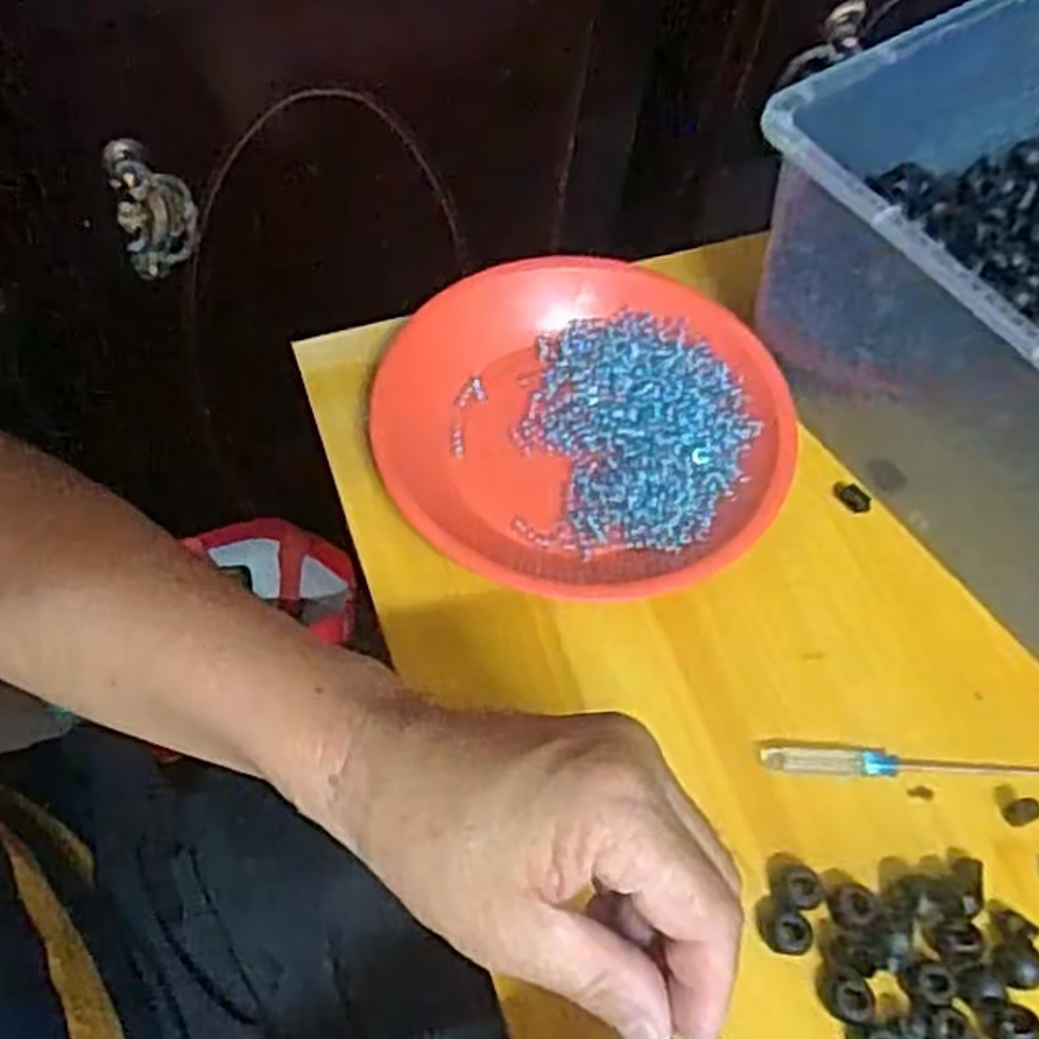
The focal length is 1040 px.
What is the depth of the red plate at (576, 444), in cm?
50.8
